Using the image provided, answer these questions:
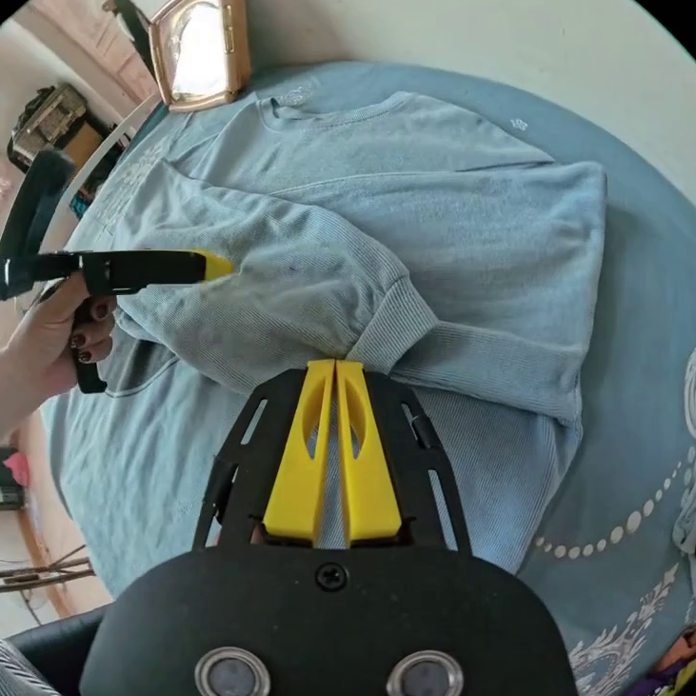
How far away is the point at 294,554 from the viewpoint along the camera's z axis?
47 mm

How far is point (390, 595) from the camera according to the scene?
40mm

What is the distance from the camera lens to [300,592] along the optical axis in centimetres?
4.0

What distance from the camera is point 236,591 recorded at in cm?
3.8
